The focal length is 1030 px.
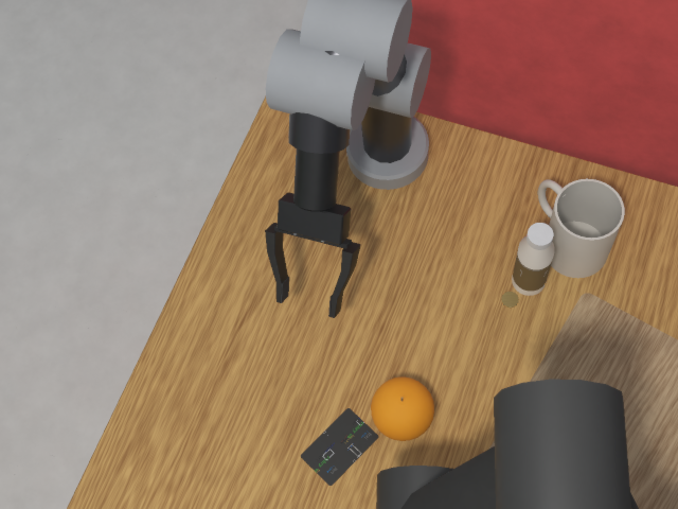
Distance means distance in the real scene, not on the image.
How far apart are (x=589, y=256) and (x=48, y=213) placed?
4.605 ft

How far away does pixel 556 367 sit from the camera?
1285 millimetres

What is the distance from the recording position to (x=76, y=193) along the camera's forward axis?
2307 millimetres

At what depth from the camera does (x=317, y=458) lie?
4.122 feet

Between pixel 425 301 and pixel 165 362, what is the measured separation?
13.59 inches

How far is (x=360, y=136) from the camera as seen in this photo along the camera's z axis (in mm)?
1404

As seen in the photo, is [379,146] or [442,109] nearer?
[379,146]

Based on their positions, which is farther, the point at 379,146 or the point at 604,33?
the point at 604,33

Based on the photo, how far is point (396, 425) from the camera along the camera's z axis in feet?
3.96

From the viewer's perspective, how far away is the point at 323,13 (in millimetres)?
1025

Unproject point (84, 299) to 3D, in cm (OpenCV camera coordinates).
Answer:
(-54.7, 9.7, 219.5)

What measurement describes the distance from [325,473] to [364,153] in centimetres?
43.2

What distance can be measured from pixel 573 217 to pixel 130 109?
133.9 centimetres

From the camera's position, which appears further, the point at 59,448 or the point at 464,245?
the point at 59,448

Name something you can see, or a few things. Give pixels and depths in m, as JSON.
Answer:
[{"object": "bottle", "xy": [534, 260], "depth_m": 1.236}, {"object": "card", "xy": [339, 446], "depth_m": 1.261}, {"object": "mug", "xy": [583, 217], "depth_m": 1.351}]

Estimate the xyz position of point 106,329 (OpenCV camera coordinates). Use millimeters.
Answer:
(-492, 158, 2163)

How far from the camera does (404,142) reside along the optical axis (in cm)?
135.4

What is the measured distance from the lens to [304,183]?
1112 mm
